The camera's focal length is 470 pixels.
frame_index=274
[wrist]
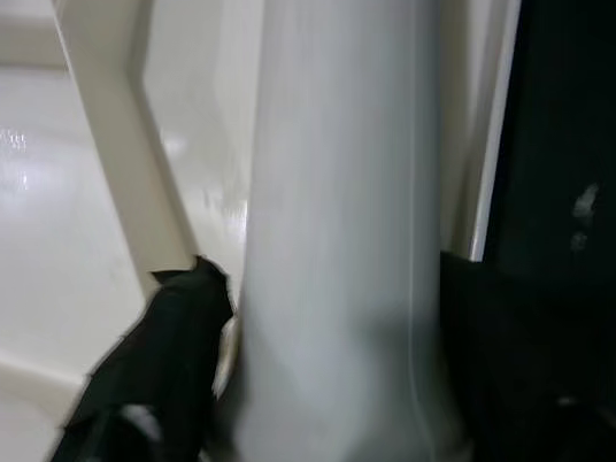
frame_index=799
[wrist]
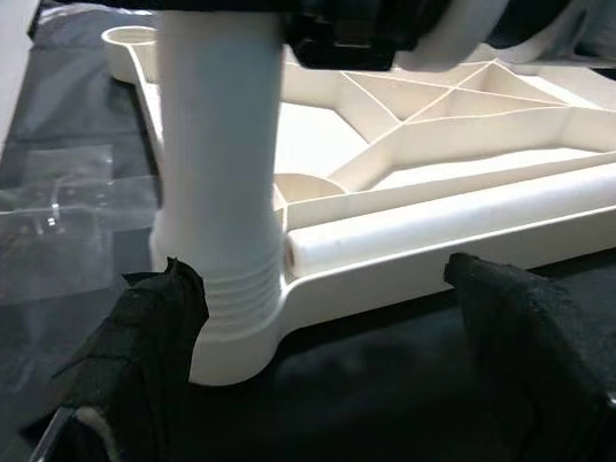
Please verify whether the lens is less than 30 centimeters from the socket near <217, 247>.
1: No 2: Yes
2
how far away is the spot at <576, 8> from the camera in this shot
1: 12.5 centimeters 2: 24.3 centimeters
1
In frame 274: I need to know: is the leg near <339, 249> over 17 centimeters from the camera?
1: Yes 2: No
2
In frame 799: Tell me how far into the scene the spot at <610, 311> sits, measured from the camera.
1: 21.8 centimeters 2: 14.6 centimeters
1
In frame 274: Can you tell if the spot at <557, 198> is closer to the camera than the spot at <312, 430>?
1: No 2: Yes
1
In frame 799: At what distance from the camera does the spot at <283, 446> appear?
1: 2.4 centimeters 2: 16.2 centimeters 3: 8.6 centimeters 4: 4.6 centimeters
2
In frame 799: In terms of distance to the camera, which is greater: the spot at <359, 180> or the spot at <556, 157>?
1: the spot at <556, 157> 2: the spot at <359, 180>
1
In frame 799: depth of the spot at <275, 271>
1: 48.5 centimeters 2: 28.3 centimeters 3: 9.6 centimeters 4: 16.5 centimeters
4
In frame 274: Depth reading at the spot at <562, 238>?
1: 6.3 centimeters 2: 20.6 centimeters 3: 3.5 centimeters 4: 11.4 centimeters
4
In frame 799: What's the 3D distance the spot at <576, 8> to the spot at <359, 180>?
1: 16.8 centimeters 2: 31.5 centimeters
1
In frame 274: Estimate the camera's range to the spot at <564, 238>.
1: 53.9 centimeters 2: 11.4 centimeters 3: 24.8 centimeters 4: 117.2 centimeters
2
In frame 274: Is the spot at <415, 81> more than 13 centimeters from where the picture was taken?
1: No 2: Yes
1
